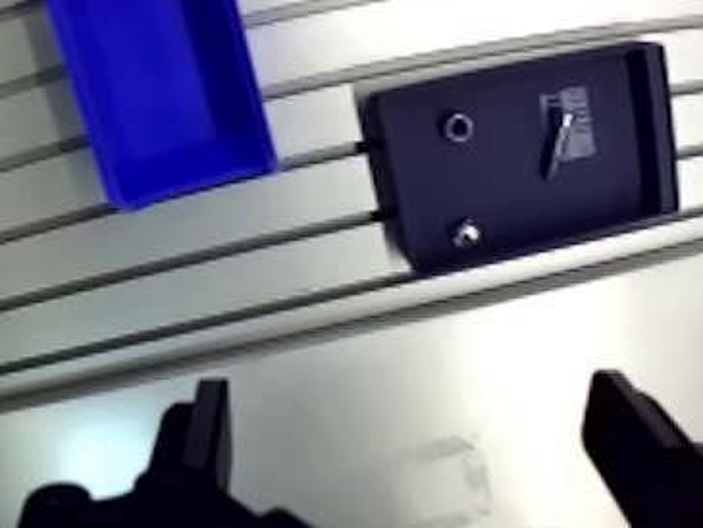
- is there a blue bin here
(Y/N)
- Y
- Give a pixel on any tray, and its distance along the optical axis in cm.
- [626, 180], 52.4 centimetres
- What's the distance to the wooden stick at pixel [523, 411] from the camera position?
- I don't see the wooden stick anywhere in the frame.
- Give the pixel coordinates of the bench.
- [336, 384]
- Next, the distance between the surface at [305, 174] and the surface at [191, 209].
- 8.1 centimetres
